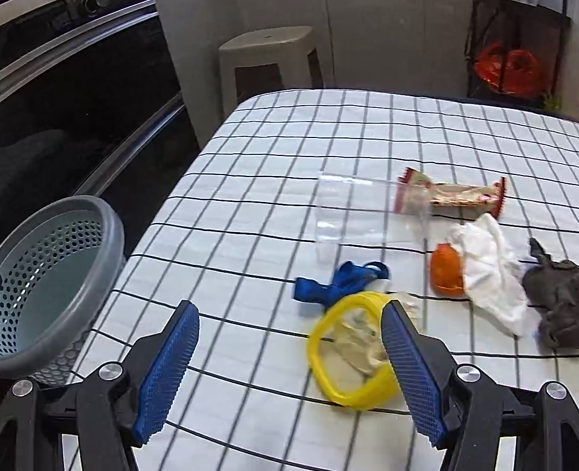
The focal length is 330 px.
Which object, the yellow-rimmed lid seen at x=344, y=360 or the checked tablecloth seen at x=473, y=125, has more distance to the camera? the checked tablecloth
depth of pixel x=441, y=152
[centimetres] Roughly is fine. roughly 37 cm
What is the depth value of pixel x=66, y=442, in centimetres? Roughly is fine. roughly 18 cm
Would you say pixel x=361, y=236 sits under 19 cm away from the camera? no
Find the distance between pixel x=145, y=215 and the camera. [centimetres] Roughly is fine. roughly 77 cm
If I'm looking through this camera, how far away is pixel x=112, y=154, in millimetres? roughly 629 mm
